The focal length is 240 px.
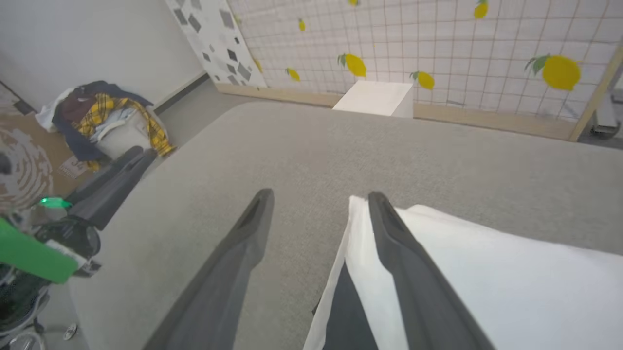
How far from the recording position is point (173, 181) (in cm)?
43.5

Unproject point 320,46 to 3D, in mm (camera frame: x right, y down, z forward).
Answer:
(37, -484, 898)

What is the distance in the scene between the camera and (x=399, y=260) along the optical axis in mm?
75

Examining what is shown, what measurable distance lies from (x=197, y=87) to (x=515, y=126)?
198.5 centimetres

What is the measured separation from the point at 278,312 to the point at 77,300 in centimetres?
30.1

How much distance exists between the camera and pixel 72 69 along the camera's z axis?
131.7cm

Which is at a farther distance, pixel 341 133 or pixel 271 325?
pixel 341 133

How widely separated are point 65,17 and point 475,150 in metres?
1.993

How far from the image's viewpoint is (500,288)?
0.176 metres

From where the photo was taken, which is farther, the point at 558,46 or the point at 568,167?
the point at 558,46

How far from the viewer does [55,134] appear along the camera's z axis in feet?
3.808

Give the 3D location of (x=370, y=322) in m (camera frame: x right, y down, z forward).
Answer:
(0.046, 0.116, 0.186)

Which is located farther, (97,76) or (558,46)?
(97,76)

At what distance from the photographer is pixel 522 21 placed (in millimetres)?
521

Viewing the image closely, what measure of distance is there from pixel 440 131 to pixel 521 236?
16.4 cm

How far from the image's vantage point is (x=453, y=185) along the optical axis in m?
0.255

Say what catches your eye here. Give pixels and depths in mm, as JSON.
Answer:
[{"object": "white cloth", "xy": [486, 271], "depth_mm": 183}]

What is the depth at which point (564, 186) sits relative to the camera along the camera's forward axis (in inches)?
8.68
